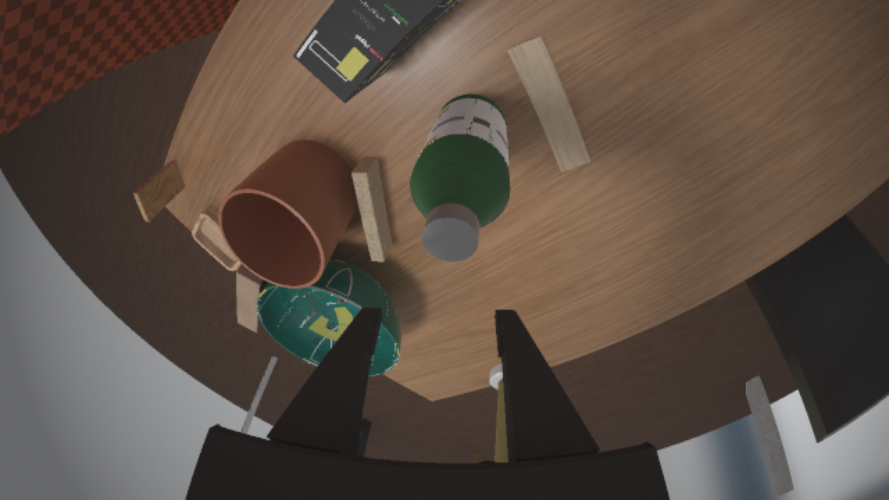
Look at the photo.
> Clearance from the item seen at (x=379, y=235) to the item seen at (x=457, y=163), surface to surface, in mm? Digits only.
69
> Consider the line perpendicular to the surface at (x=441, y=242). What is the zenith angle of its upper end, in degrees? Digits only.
0
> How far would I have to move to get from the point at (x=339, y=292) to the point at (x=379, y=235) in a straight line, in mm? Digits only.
76
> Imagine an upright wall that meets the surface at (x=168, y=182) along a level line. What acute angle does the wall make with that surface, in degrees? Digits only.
0
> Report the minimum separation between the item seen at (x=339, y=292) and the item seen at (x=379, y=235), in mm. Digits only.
25
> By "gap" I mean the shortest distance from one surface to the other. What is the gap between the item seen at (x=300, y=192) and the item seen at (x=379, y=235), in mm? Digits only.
12
